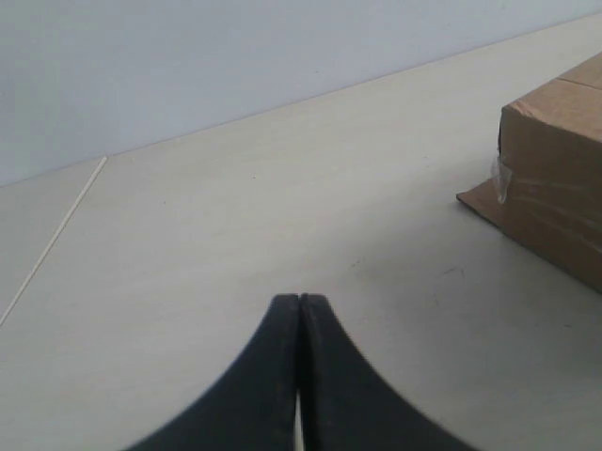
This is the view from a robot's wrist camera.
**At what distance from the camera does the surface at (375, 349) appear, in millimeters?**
Around 300 mm.

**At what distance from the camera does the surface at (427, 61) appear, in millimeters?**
Around 635 mm.

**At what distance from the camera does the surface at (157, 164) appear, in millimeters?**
Around 633 mm.

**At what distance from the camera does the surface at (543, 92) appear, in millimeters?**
Around 290 mm.

